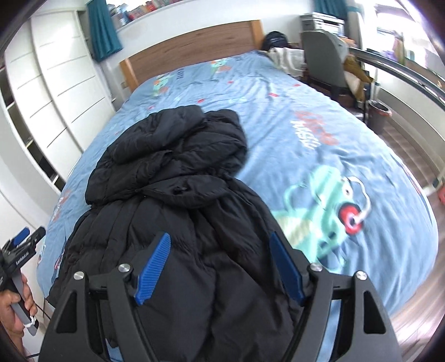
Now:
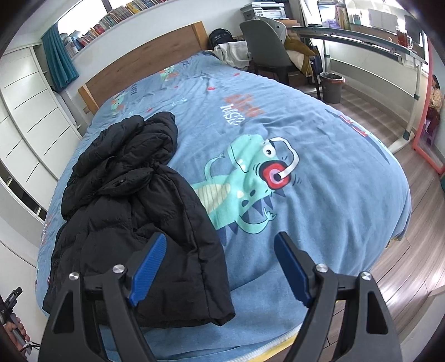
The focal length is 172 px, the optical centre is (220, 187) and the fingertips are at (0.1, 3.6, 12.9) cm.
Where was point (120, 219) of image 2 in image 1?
[182, 240]
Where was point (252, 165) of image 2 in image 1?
[331, 203]
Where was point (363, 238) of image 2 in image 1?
[401, 290]
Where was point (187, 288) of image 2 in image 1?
[283, 341]
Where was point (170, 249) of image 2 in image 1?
[248, 289]
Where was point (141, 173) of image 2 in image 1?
[217, 188]
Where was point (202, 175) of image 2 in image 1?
[281, 202]
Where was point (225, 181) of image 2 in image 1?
[307, 216]
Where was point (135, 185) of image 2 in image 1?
[207, 201]
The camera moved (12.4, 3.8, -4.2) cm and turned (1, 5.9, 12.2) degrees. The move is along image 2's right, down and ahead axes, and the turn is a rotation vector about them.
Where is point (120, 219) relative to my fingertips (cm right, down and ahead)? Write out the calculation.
Match in image 1: (182, 240)
Lens distortion: too large to triangulate
Depth by eye ≈ 28.3 cm
Right of the camera ≈ -18.9 cm
Down from the camera ≈ 6.0 cm
From the fingertips = (right, down, depth) − fingertips = (-18.9, 6.0, 28.3) − (0.1, 3.6, 12.9) = (-19.0, 2.4, 15.4) cm
If I closed now, would that point be between the fingertips? no
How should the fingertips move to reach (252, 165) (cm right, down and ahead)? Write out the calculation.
Match in image 1: (331, 203)
Lens distortion: too large to triangulate
Depth by eye ≈ 34.2 cm
Right of the camera = (x − centre x) × depth ÷ focal length = (252 − 220) × 34.2 ÷ 172 = 6.4 cm
Down from the camera = (y − centre y) × depth ÷ focal length = (165 − 187) × 34.2 ÷ 172 = -4.4 cm
From the fingertips = (right, down, depth) − fingertips = (6.4, -4.4, 34.2) − (0.1, 3.6, 12.9) = (6.3, -8.0, 21.3) cm
If I closed now, would that point be between the fingertips? no
